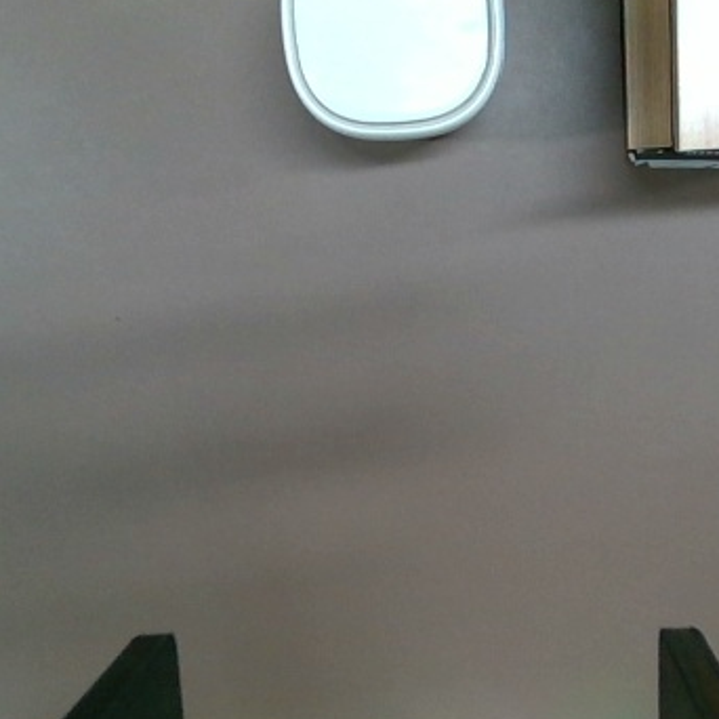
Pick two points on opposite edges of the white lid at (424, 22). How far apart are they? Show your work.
True span ≈ 13.0 cm
Edge pixels: (282, 22), (503, 22)
Apparent span = 503 − 282 = 221 px
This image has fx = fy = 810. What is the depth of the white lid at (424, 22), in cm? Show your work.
Depth = focal length × true span / apparent span = 810 × 13.0 / 221 = 47.6 cm
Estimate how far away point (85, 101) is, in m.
0.614
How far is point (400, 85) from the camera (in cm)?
48.5
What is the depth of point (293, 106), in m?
0.617
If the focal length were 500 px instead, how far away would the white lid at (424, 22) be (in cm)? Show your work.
Depth = focal length × true span / apparent span = 500 × 13.0 / 221 = 29.4 cm
